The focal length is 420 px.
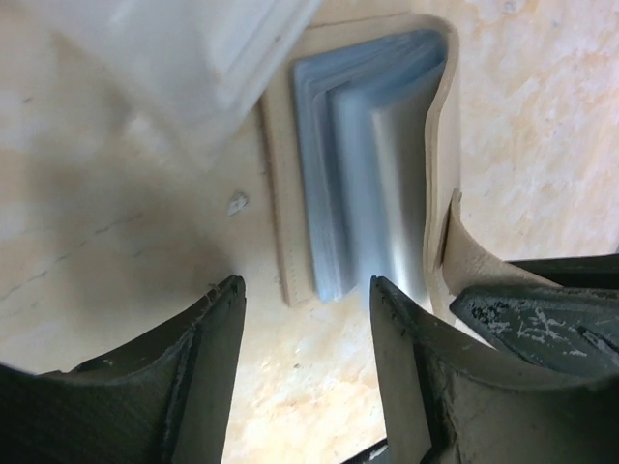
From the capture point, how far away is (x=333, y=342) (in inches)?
8.06

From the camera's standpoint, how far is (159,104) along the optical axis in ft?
0.374

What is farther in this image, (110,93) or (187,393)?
(110,93)

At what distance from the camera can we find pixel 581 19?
264 millimetres

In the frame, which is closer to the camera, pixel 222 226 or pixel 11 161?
pixel 11 161

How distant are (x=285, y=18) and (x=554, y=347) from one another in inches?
5.01

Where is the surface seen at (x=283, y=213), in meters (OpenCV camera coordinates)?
(-0.010, -0.007, 0.156)

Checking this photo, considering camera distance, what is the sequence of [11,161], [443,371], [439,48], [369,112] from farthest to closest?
[439,48] > [369,112] > [11,161] > [443,371]

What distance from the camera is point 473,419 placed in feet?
0.188

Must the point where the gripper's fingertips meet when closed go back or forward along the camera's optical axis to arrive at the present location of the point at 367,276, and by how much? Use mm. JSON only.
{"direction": "forward", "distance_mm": 46}

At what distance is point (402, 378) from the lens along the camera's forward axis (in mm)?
96

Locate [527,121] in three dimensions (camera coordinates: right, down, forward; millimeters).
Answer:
(136, -69, 261)

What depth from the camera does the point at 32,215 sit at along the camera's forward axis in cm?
10.3

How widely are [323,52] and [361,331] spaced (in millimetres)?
137

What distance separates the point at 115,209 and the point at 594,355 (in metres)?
0.140

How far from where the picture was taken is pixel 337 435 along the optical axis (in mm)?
238

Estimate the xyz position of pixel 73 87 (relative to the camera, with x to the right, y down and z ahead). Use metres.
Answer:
(-0.057, -0.035, 0.099)

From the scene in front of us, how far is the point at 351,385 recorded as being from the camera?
0.752 feet

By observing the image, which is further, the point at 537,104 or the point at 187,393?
the point at 537,104

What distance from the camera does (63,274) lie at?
11.2cm

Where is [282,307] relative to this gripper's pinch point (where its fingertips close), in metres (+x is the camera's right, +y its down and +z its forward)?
(-0.009, 0.012, 0.024)

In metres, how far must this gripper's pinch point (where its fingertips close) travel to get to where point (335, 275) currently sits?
0.039

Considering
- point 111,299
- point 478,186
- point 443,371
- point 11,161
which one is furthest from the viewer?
point 478,186

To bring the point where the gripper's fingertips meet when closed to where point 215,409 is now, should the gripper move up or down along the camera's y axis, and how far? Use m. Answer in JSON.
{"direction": "down", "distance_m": 0.024}

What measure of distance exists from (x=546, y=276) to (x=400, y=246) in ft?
0.223

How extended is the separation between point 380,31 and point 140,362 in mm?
142

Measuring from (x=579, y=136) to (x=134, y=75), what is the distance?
340mm
